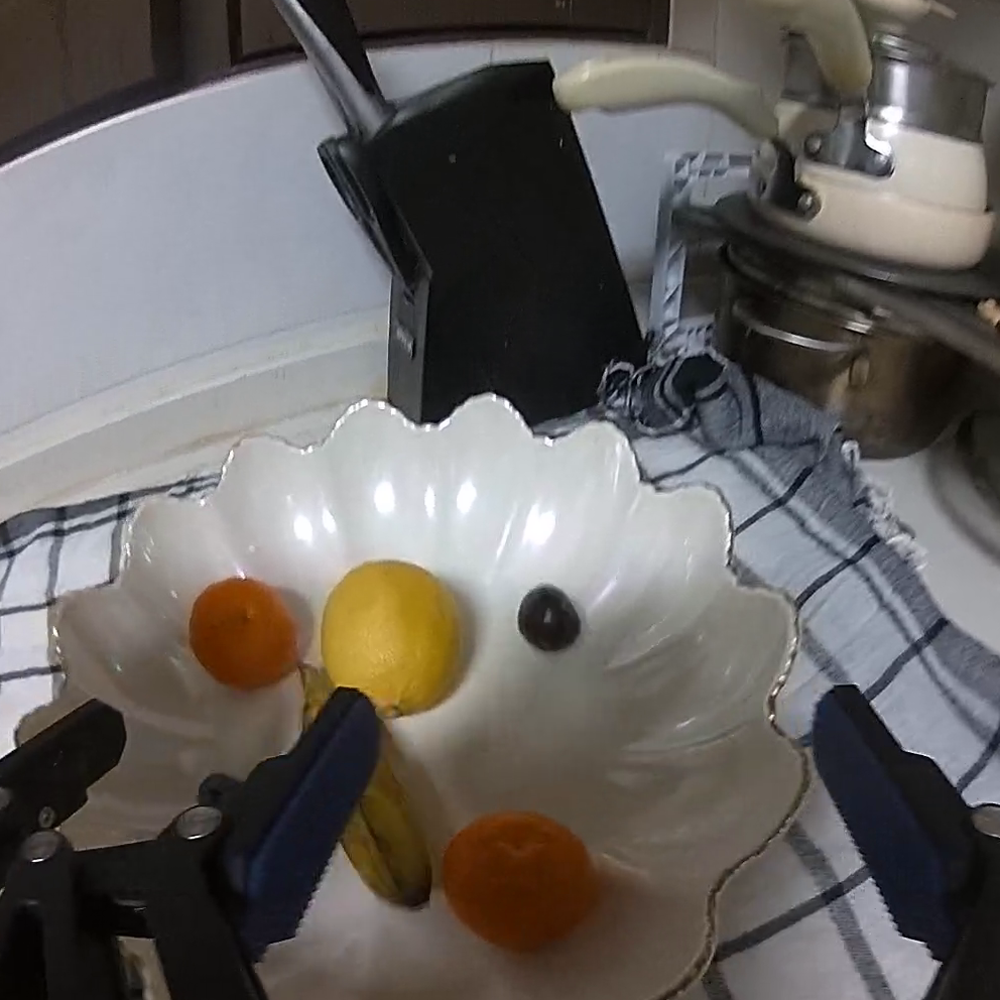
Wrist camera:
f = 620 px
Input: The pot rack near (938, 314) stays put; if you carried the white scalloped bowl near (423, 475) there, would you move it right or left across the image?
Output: right
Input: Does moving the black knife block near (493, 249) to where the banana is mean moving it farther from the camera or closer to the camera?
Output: closer
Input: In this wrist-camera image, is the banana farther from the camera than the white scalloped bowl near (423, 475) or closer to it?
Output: closer
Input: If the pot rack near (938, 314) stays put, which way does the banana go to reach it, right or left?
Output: right
